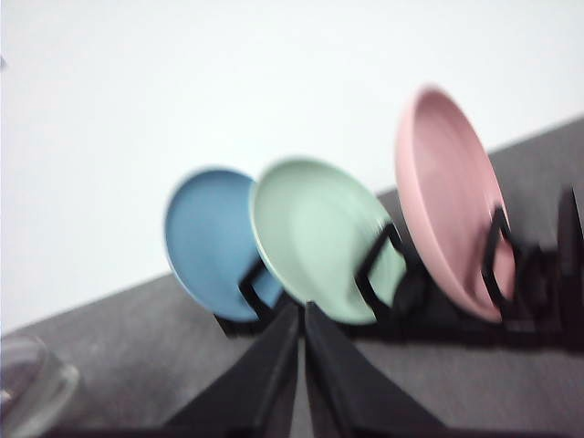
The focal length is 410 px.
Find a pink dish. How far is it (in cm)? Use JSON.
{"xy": [447, 202], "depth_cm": 39.1}
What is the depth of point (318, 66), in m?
0.682
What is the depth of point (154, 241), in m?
0.847
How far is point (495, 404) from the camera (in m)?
0.305
